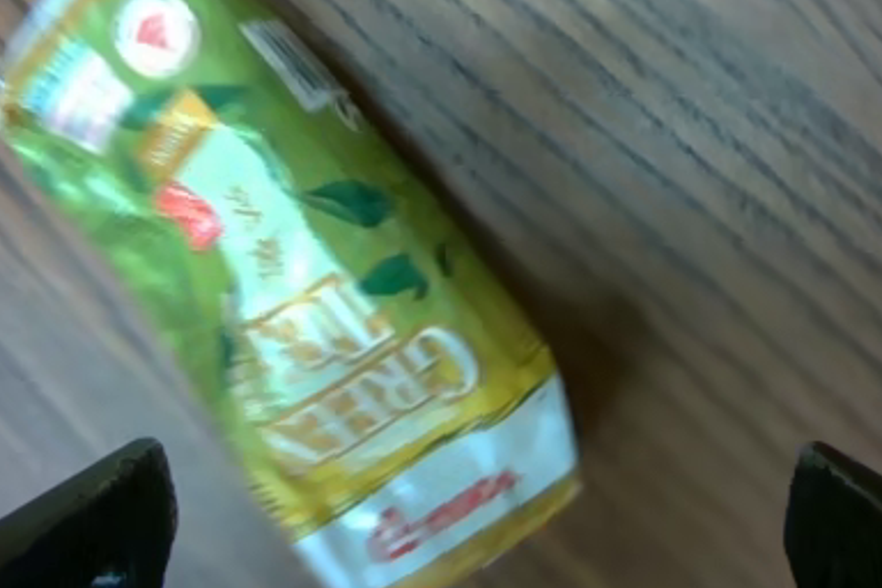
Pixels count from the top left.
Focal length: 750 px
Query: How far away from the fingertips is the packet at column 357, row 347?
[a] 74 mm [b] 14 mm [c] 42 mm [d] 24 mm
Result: c
